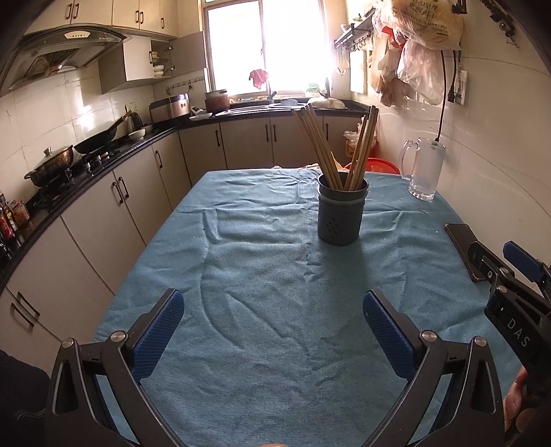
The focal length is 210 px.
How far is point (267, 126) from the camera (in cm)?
136.9
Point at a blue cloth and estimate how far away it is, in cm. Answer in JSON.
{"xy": [272, 354], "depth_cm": 21.2}
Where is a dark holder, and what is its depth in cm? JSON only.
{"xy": [341, 208], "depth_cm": 30.3}
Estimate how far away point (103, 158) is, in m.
0.909
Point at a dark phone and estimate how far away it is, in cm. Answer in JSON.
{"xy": [454, 231], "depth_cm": 33.4}
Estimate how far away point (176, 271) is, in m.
0.317
